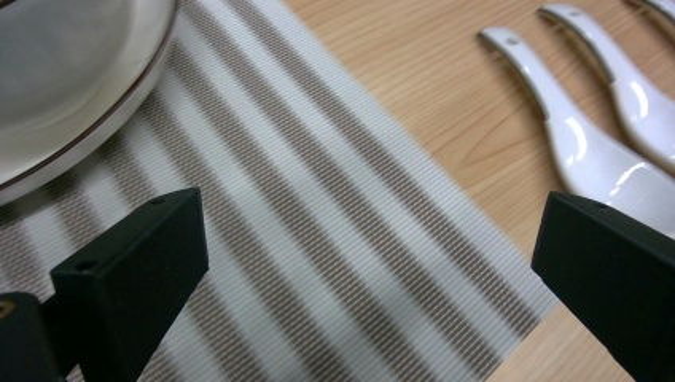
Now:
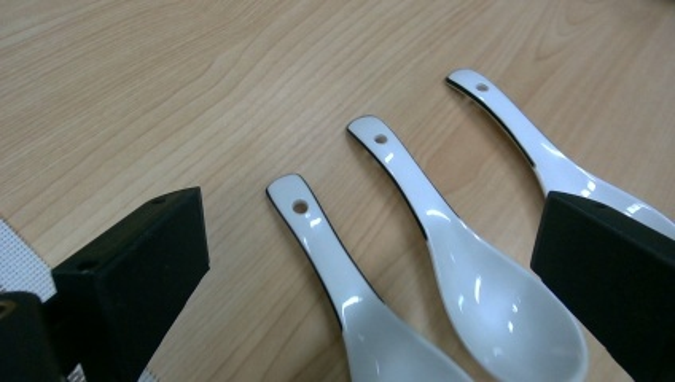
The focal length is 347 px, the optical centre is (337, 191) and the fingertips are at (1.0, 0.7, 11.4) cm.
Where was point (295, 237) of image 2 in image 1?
[512, 67]
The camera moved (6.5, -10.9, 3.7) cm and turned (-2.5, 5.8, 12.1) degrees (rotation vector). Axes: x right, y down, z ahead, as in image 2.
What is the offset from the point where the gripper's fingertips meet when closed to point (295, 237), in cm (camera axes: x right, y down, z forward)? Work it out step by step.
In image 1: (512, 67)
Lens distortion: small
Without the rotation = (512, 67) rotated by (2.5, -5.8, -12.1) degrees = (443, 25)
Disparity in y = 25 - 237 = -212 px
Pixels from centre = 25 - 191 = -166 px
Depth = (focal length * move down - pixels from centre * move ahead) / disparity = (347 * (-10.9) - (-166) * 3.7) / (-212) = (-3782.3 - (-614.2)) / (-212) = -3168.1 / (-212) = 14.9 cm
Right of the camera = (x - centre x) * depth / focal length = (295 - 337) * 14.9 / 347 = -1.8 cm
Down from the camera = (y - centre y) * depth / focal length = (237 - 191) * 14.9 / 347 = 2.0 cm
From the fingertips = (right, down, depth) - fingertips = (-1.8, 2.0, 14.9) - (1.0, 0.7, 11.4) = (-2.8, 1.3, 3.5) cm
If I closed now, would that point be between the fingertips? no
